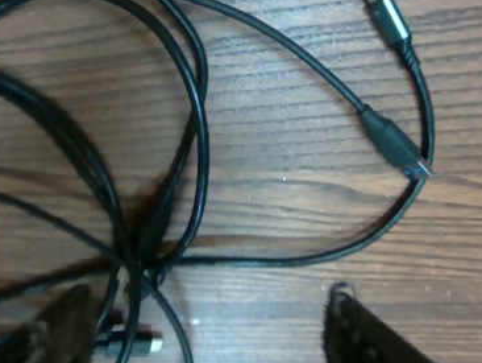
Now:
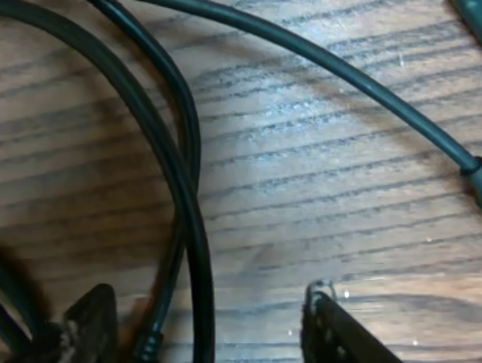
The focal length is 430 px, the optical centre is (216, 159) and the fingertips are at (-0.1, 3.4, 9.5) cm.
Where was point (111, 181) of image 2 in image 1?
[152, 98]
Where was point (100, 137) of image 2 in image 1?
[147, 72]
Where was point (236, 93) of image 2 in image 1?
[231, 52]
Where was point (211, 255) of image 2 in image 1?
[209, 146]
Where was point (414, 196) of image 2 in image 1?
[330, 124]
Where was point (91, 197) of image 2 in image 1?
[139, 107]
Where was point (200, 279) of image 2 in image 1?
[202, 160]
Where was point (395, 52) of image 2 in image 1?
[330, 36]
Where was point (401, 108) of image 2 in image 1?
[323, 72]
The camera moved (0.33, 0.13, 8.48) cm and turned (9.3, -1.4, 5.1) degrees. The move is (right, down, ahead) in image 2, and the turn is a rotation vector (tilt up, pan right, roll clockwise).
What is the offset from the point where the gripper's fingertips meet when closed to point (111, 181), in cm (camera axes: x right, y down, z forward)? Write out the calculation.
Same point in image 1: (152, 98)
Lens distortion: small
With the camera's turn undone = (152, 98) rotated by (-9.3, 1.4, -5.1) degrees = (161, 174)
Disparity in x = 161 - 111 = 50 px
Pixels from centre = 161 - 216 = -55 px
Depth = (focal length * move right - pixels from centre * move ahead) / disparity = (430 * 0.33 - (-55) * 8.48) / 50 = (141.9 - (-466.4)) / 50 = 608.3 / 50 = 12.2 cm
Right of the camera = (x - centre x) * depth / focal length = (111 - 216) * 12.2 / 430 = -3.0 cm
Down from the camera = (y - centre y) * depth / focal length = (181 - 159) * 12.2 / 430 = 0.6 cm
Offset = (right, down, depth) - fingertips = (-3.0, 0.6, 12.2) - (-0.1, 3.4, 9.5) = (-2.9, -2.8, 2.7) cm
If I closed now, would that point be between the fingertips? no
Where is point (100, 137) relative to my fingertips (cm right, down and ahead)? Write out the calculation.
Same point in image 1: (147, 72)
Lens distortion: small
With the camera's turn undone = (147, 72) rotated by (-9.3, 1.4, -5.1) degrees = (155, 149)
Disparity in x = 155 - 100 = 55 px
Pixels from centre = 155 - 216 = -61 px
Depth = (focal length * move right - pixels from centre * move ahead) / disparity = (430 * 0.33 - (-61) * 8.48) / 55 = (141.9 - (-517.28)) / 55 = 659.18 / 55 = 12.0 cm
Right of the camera = (x - centre x) * depth / focal length = (100 - 216) * 12.0 / 430 = -3.2 cm
Down from the camera = (y - centre y) * depth / focal length = (137 - 159) * 12.0 / 430 = -0.6 cm
Offset = (right, down, depth) - fingertips = (-3.2, -0.6, 12.0) - (-0.1, 3.4, 9.5) = (-3.1, -4.0, 2.5) cm
If I closed now, would that point be between the fingertips? no
